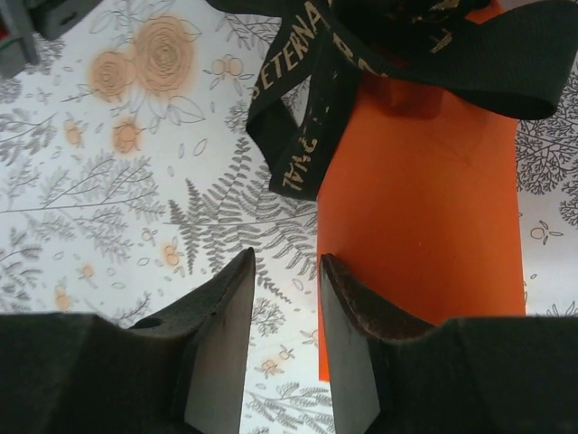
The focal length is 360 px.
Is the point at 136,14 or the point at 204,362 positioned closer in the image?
the point at 204,362

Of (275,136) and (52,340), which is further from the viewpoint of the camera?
(275,136)

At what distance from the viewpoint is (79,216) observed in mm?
253

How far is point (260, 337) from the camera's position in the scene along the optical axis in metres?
0.223

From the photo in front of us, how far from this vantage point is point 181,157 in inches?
8.51

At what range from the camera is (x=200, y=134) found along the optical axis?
209mm

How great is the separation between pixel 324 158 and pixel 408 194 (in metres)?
0.035

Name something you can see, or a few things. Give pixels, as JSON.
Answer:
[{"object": "ribbon", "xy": [302, 136]}]

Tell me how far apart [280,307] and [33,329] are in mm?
186

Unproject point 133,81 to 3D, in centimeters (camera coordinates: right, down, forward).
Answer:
(-9.7, -8.2, 21.7)

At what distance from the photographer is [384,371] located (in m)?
0.052

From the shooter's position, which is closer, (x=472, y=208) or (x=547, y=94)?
(x=547, y=94)

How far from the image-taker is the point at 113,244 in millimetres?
248

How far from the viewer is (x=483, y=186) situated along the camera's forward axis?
0.115m

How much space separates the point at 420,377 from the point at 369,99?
0.319ft

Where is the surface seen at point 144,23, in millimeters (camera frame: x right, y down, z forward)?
(-86, -113, 207)

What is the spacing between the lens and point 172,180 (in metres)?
0.221

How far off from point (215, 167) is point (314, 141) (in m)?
0.094
